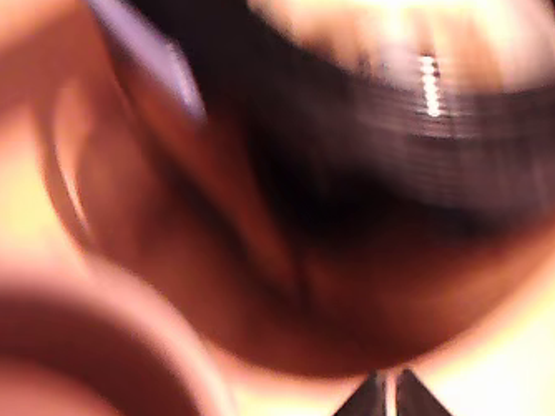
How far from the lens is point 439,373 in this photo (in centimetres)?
33.7

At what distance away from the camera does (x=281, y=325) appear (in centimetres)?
34.6

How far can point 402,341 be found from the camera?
343 mm

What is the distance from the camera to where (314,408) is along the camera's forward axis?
1.078 feet

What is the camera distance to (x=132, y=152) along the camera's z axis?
377 millimetres

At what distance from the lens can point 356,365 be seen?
0.339 m

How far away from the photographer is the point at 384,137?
0.224 metres

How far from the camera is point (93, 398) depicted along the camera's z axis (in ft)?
1.003
